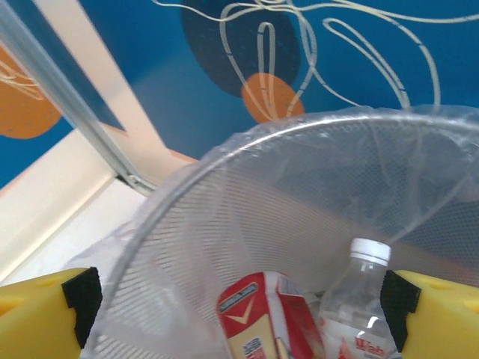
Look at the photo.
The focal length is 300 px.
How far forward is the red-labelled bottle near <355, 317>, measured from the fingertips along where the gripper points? About 0.094 m.
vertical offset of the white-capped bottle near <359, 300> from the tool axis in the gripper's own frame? 0.136 m down.
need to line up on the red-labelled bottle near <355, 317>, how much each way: 0.093 m right; 0.136 m down.
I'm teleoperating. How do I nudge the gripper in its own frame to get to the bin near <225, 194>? 0.011 m left; 0.026 m down; 0.104 m forward.
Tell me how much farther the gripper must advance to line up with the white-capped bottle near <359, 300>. About 0.112 m.
